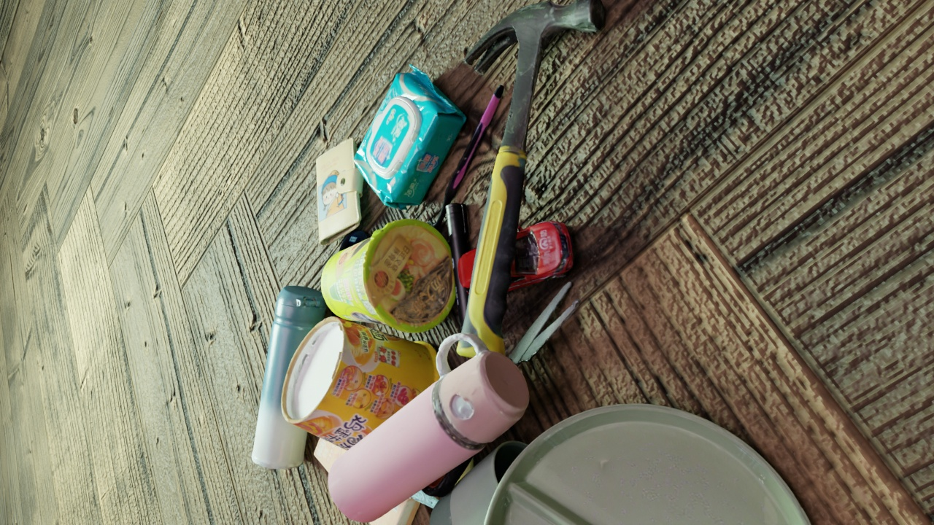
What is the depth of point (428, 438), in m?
0.524
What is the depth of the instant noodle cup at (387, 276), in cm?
69.5
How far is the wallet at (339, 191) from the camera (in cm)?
81.7
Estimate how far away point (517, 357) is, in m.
0.603
